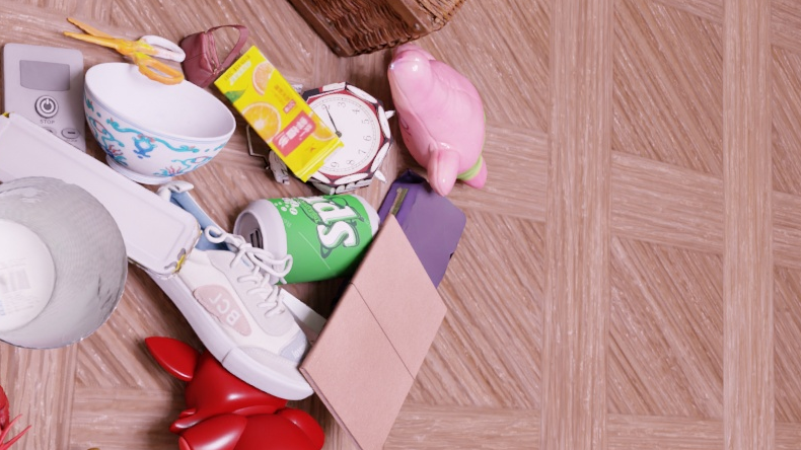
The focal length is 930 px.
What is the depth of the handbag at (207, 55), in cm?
90.8
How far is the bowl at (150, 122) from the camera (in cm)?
87.7
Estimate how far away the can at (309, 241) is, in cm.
95.8
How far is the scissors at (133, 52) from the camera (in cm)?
90.8
